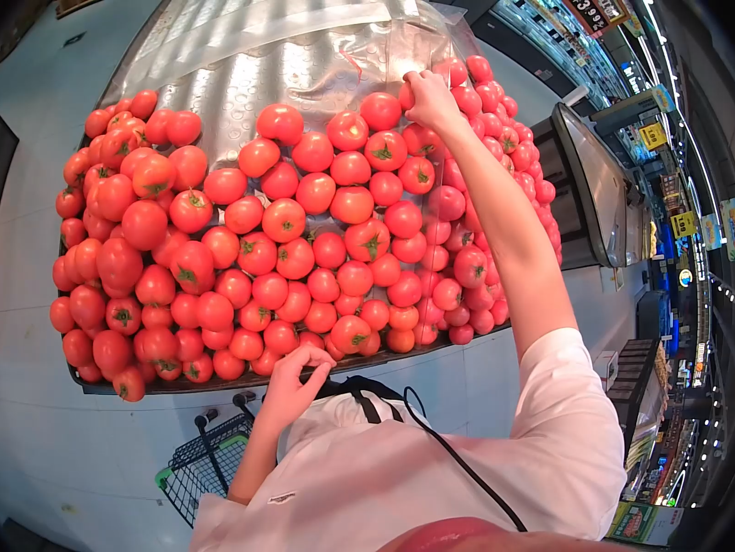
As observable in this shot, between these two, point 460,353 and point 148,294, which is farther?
point 460,353

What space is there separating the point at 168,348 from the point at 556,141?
2.642 m

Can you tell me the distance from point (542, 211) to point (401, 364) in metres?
1.177

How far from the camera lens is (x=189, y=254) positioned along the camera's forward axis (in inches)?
13.84

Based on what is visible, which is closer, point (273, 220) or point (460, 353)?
point (273, 220)

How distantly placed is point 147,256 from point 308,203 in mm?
300

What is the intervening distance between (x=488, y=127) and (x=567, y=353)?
55.6 cm

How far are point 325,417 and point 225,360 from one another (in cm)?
22.3

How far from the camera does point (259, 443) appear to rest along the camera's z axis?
344 mm

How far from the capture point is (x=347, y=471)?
268mm

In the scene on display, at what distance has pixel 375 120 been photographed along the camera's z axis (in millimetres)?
445

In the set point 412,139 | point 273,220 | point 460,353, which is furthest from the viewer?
point 460,353

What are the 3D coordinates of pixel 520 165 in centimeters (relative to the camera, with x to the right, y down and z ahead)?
(41.2, -29.7, 63.7)

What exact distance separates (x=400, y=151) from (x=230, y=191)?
0.299m

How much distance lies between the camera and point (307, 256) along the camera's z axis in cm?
49.1

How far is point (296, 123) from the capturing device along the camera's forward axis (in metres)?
0.388

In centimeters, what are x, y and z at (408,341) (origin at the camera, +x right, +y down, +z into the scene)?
(9.6, 15.1, 64.4)

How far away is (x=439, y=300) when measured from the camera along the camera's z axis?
623 millimetres

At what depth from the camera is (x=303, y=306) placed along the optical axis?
20.29 inches

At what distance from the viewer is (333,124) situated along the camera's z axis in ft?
1.422

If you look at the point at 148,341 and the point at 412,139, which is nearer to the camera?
the point at 148,341

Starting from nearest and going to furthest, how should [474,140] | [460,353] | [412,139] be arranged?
[474,140], [412,139], [460,353]

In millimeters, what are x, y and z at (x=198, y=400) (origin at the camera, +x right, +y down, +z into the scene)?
(-848, 628, 1139)
